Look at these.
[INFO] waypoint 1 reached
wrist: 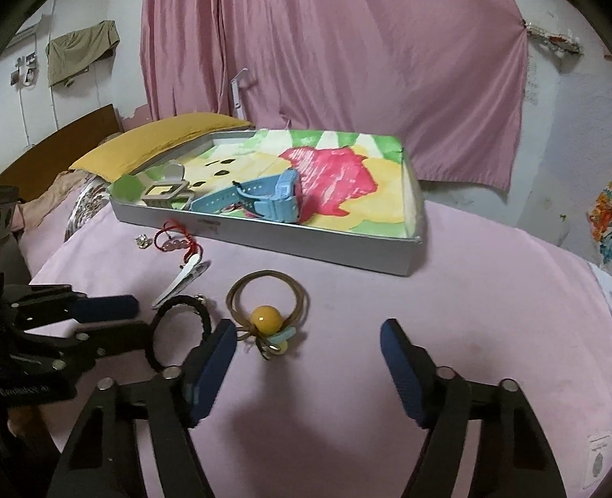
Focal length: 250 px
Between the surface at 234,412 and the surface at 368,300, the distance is 0.113 meters.
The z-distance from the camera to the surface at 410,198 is 0.236 meters.
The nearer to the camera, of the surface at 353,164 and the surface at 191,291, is the surface at 191,291.
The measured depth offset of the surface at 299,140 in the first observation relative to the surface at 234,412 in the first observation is 0.258 meters.
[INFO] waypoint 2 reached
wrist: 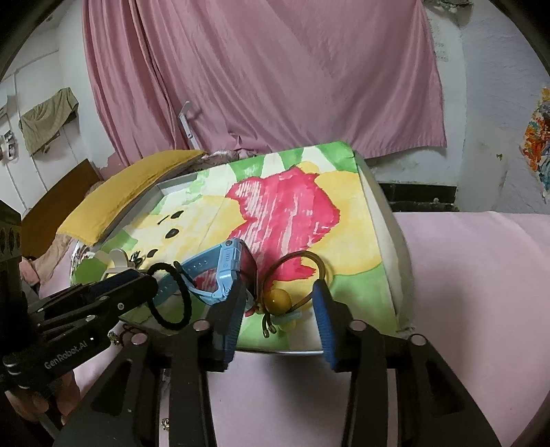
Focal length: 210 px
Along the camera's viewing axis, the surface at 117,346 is 0.134 meters out.
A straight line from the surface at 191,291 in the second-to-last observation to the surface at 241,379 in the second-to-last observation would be 0.080 meters long.
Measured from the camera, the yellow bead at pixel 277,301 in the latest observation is 0.126 meters away.
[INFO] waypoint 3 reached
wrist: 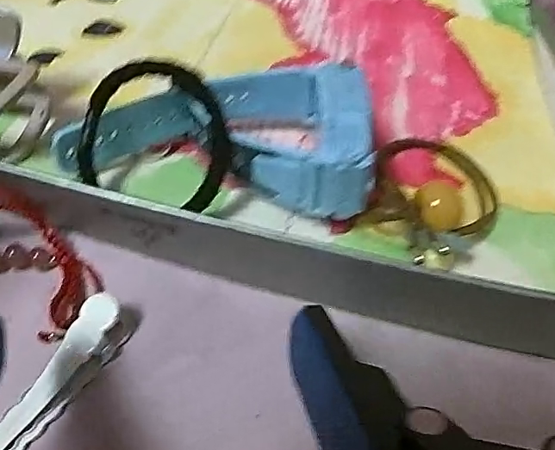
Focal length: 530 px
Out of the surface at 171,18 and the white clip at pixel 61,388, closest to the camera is the white clip at pixel 61,388.
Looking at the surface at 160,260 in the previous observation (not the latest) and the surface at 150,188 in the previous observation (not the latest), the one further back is the surface at 150,188 in the previous observation (not the latest).
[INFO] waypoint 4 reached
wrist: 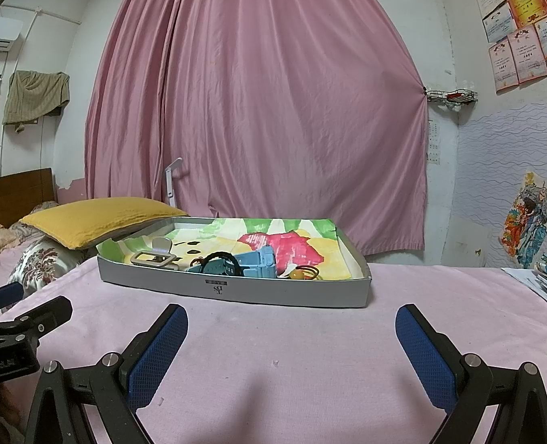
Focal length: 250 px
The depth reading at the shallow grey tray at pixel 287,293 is 0.245 meters.
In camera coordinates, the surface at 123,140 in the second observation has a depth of 1.364 meters.
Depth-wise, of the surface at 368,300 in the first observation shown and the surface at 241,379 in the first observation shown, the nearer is the surface at 241,379 in the first observation shown.
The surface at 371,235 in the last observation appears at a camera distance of 1.326 meters.
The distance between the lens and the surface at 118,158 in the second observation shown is 1.594 meters.
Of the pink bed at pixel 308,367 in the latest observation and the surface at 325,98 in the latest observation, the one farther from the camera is the surface at 325,98 in the latest observation.
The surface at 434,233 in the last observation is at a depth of 1.290 meters.
